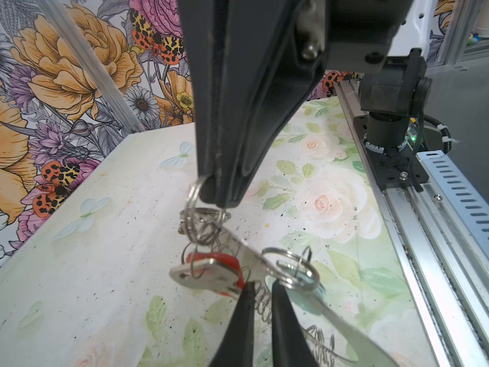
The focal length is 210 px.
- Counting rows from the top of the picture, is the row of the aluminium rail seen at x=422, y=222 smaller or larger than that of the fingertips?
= smaller
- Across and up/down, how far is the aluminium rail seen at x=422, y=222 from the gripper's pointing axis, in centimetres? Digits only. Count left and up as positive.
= [-22.0, -9.1]
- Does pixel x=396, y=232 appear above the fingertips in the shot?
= yes
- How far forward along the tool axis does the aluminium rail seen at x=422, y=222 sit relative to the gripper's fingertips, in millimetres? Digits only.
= 161
